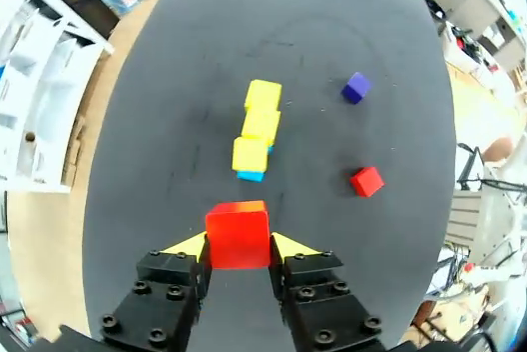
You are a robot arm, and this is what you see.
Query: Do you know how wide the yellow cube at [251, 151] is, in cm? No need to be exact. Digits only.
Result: 3
